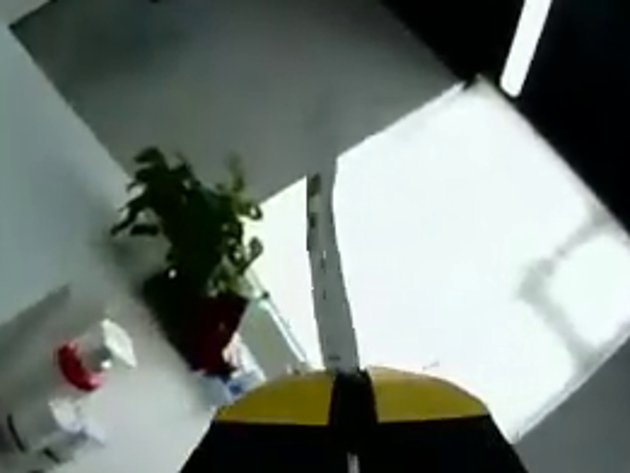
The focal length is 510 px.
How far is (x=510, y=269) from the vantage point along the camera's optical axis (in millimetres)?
2559

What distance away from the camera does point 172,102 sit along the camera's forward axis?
292.9cm

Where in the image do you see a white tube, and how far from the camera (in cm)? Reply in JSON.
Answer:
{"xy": [6, 346], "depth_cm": 29.3}

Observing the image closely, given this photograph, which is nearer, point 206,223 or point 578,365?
point 206,223

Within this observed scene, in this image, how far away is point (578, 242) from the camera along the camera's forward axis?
2.57 meters

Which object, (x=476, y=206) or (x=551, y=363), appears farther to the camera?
(x=476, y=206)

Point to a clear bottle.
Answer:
[27, 445]

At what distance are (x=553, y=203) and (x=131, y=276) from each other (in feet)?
7.67

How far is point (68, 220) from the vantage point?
0.89m

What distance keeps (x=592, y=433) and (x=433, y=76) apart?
7.391 feet

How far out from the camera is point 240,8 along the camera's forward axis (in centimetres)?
312.0

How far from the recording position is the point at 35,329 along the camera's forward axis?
0.29 meters

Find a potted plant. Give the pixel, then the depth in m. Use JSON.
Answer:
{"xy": [191, 252], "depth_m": 1.063}

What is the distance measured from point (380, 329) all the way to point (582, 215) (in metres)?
1.30

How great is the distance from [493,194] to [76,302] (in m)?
2.65

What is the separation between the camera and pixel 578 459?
7.068ft

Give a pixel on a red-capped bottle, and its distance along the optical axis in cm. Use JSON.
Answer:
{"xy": [95, 358], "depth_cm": 35.1}

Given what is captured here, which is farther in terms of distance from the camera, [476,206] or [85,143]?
[476,206]

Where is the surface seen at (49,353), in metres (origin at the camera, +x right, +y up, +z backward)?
(-0.188, -0.092, -0.327)

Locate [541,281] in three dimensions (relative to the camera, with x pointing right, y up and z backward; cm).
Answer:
(118.5, -27.4, -252.1)

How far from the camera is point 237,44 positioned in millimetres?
3036
